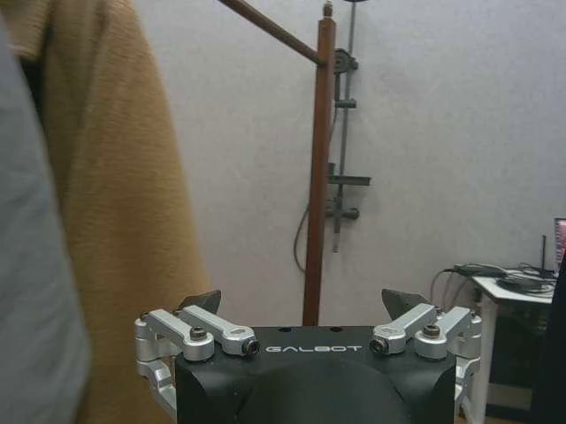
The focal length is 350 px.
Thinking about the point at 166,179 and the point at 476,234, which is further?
the point at 476,234

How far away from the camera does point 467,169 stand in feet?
5.395

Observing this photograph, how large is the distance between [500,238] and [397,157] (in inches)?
24.23

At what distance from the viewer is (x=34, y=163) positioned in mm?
164

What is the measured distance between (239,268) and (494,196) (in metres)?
1.329

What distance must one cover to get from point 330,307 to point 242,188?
78.7cm

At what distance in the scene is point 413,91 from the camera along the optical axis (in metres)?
1.665

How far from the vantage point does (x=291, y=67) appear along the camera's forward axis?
1.774m

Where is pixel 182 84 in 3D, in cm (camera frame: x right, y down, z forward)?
(-56.4, -73.1, 190.4)

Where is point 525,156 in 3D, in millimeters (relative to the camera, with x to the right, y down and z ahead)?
(1104, -279, 1589)

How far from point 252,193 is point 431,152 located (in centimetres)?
91.9

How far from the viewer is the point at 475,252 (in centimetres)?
166.7

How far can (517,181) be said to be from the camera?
1.605 meters

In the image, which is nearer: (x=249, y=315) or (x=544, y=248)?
(x=544, y=248)

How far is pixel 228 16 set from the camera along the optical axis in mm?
1801

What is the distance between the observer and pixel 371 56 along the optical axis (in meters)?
1.690

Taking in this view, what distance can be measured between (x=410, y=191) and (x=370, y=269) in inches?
17.41

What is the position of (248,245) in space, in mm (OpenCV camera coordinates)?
(-198, 152, 1901)

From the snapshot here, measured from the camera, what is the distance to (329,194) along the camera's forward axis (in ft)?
5.685

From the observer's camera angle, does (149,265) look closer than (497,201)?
Yes

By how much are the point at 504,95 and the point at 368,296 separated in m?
1.144
